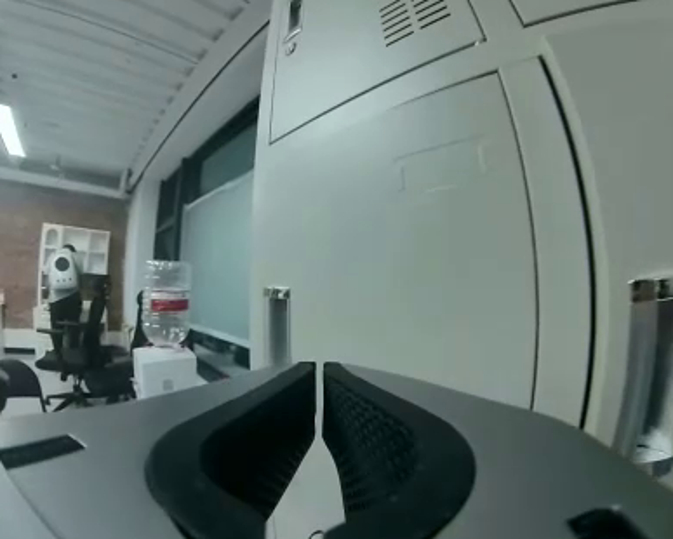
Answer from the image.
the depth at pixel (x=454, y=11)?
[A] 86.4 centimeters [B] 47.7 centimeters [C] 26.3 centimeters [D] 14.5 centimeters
D
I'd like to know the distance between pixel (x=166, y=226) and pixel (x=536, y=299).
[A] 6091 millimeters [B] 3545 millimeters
B
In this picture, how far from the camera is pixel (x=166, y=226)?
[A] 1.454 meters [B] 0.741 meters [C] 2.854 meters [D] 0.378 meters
C
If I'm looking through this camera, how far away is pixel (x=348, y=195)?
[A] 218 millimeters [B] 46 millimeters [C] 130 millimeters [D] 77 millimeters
A
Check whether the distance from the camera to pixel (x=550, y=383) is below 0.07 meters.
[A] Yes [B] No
B
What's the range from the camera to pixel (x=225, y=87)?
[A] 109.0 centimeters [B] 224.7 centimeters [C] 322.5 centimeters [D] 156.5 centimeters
D
